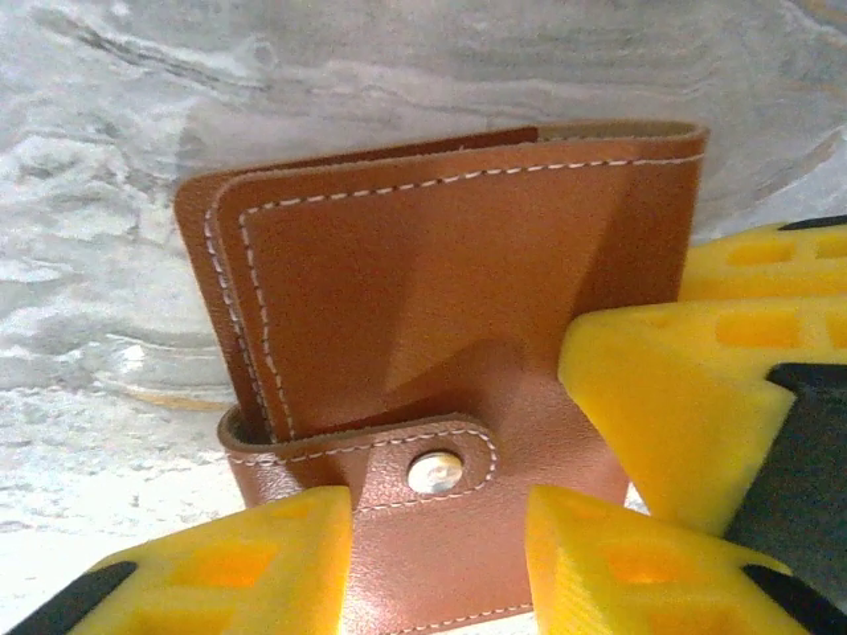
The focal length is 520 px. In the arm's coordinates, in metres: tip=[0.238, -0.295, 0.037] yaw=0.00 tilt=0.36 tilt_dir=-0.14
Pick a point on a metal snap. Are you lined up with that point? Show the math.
Metal snap: at (434, 470)
Where the gripper would land: (431, 501)
Error right in the image ~ 0.001 m
Error up in the image ~ 0.009 m
Image right, in the arm's axes = (cos(yaw), sin(yaw)) = (cos(0.00), sin(0.00)) = (1.000, 0.000)
Image up, in the arm's axes = (-sin(yaw), cos(yaw)) = (0.000, 1.000)
Move = error right * image right + error up * image up = 0.001 * (1.000, 0.000) + 0.009 * (0.000, 1.000) = (0.001, 0.009) m
Goal = tip + move = (0.238, -0.295) + (0.001, 0.009) = (0.239, -0.286) m
Length of the move = sqrt(0.001**2 + 0.009**2) = 0.009 m
Lined up (within 0.02 m)? 0.009 < 0.02, so yes
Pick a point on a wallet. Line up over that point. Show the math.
Wallet: at (450, 291)
Where the gripper would land: (431, 501)
Error right in the image ~ 0.005 m
Error up in the image ~ 0.041 m
Image right, in the arm's axes = (cos(yaw), sin(yaw)) = (cos(0.00), sin(0.00)) = (1.000, 0.000)
Image up, in the arm's axes = (-sin(yaw), cos(yaw)) = (0.000, 1.000)
Move = error right * image right + error up * image up = 0.005 * (1.000, 0.000) + 0.041 * (0.000, 1.000) = (0.005, 0.041) m
Goal = tip + move = (0.238, -0.295) + (0.005, 0.041) = (0.243, -0.254) m
Length of the move = sqrt(0.005**2 + 0.041**2) = 0.041 m
Already lined up (within 0.02 m)? 0.041 >= 0.02, so no
